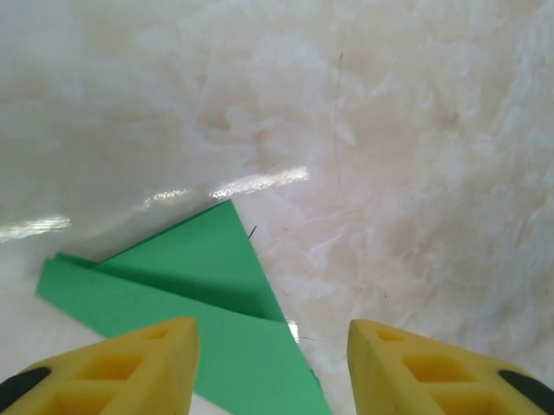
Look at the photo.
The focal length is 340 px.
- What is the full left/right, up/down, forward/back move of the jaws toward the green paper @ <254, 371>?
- left: 0.9 cm; down: 6.9 cm; forward: 4.3 cm
